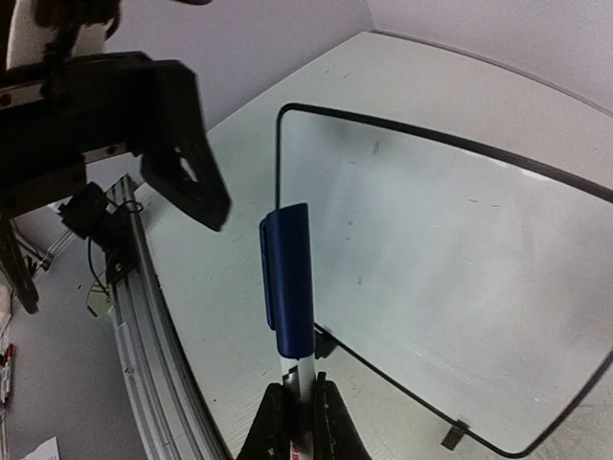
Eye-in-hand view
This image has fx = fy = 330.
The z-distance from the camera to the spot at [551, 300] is 0.144 m.
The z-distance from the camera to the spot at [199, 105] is 0.140 m.
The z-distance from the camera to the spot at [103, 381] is 0.402 m.
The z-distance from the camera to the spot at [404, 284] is 0.226 m.
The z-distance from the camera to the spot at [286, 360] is 0.090 m.
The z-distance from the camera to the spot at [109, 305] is 0.493 m.
